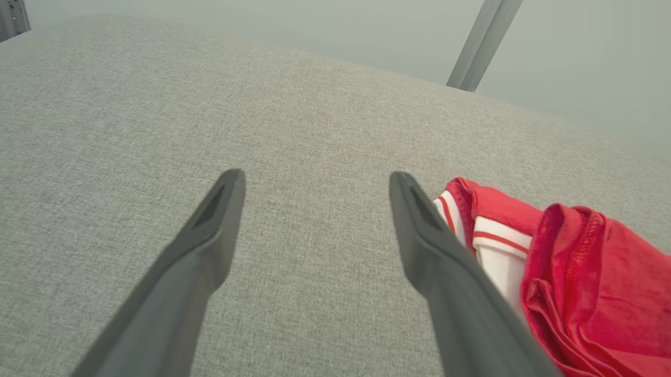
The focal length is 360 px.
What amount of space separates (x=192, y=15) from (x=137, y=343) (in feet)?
2.63

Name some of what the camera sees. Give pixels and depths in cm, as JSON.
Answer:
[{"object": "garment", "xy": [616, 322], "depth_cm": 18.9}]

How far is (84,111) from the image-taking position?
254mm

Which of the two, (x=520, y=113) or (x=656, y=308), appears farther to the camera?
(x=520, y=113)

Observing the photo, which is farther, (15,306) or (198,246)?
(15,306)

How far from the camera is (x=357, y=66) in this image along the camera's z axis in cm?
45.0

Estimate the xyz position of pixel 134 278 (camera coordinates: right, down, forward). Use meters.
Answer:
(-0.104, 0.047, 0.180)

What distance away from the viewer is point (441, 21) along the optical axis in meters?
0.71

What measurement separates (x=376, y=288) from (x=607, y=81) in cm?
83.7

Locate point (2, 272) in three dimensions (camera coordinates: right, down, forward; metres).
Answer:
(-0.167, 0.043, 0.166)

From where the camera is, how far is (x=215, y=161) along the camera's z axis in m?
0.25

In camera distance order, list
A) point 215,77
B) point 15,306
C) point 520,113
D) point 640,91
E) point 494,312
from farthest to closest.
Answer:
point 640,91 > point 520,113 > point 215,77 > point 15,306 > point 494,312

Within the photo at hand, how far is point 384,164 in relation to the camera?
0.946 ft

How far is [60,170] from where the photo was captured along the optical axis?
0.694 ft

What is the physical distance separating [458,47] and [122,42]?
2.065 feet

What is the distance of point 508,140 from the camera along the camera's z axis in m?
0.37

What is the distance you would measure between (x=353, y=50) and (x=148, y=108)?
1.835 ft

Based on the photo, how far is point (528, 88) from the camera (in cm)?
79.5
